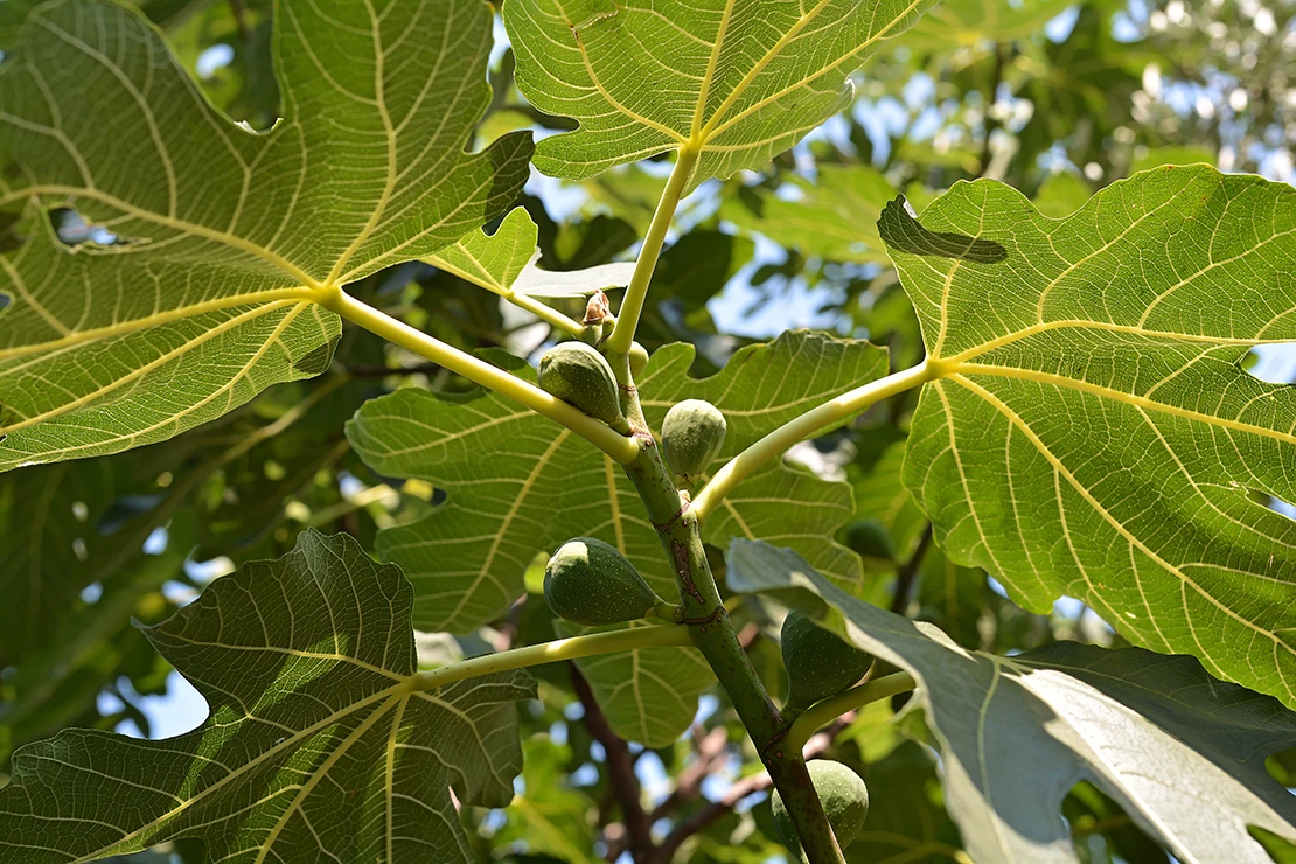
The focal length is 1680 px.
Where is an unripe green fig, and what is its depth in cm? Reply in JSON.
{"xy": [597, 584], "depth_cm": 46.8}
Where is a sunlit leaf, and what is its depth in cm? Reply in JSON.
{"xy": [518, 264], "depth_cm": 54.5}
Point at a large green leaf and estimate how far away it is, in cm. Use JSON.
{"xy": [589, 487], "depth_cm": 60.4}
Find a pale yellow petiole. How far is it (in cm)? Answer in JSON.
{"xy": [482, 374], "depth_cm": 48.8}
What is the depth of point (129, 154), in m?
0.424
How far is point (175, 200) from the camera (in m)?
0.438
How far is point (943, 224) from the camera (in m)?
0.501
